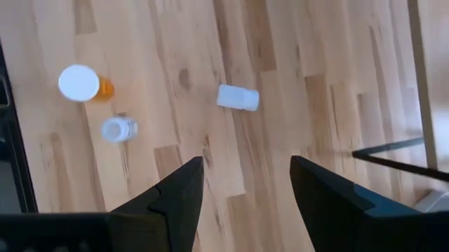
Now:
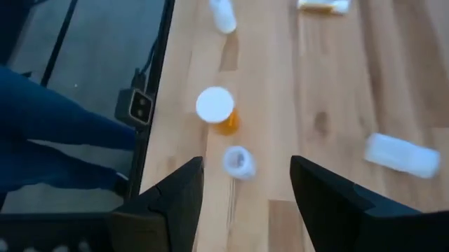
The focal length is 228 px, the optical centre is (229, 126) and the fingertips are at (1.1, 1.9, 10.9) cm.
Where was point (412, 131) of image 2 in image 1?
[249, 75]
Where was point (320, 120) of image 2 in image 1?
[183, 76]
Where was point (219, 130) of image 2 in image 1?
[95, 100]
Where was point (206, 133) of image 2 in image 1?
[82, 103]
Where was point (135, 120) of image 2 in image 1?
out of view
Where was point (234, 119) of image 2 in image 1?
[107, 86]
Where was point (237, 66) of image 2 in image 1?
[95, 28]
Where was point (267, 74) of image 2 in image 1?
[129, 34]
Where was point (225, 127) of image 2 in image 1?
[99, 96]
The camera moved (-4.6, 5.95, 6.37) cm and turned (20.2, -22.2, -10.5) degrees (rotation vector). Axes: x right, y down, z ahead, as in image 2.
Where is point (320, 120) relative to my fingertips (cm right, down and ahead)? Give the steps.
Same point in image 1: (183, 76)
Lens distortion: small
Corrected for the turn = (183, 76) rotated by (-20.2, 22.2, 10.5) degrees = (275, 159)
Disparity in x = 275 - 320 = -45 px
Pixels from centre = 275 - 229 = 46 px
Depth = (focal length * move right - pixels from centre * move ahead) / disparity = (228 * (-4.6) - 46 * 6.37) / (-45) = (-1048.8 - 293.02) / (-45) = -1341.82 / (-45) = 29.8 cm
Right of the camera ~ 12.1 cm
Down from the camera ~ -0.8 cm
Offset = (right, down, depth) - fingertips = (12.1, -0.8, 29.8) - (1.1, 1.9, 10.9) = (11.0, -2.7, 18.9) cm
Between the fingers? no
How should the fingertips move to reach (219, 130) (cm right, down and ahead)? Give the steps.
Same point in image 1: (95, 100)
Lens distortion: small
Corrected for the turn = (95, 100) rotated by (-20.2, 22.2, 10.5) degrees = (195, 166)
Disparity in y = 166 - 130 = 36 px
Pixels from centre = 166 - 126 = 40 px
Depth = (focal length * move down - pixels from centre * move ahead) / disparity = (228 * 5.95 - 40 * 6.37) / 36 = (1356.6 - 254.8) / 36 = 1101.8 / 36 = 30.6 cm
Right of the camera = (x - centre x) * depth / focal length = (219 - 229) * 30.6 / 228 = -1.3 cm
Down from the camera = (y - centre y) * depth / focal length = (130 - 126) * 30.6 / 228 = 0.5 cm
Offset = (right, down, depth) - fingertips = (-1.3, 0.5, 30.6) - (1.1, 1.9, 10.9) = (-2.4, -1.4, 19.7) cm
Between the fingers? no
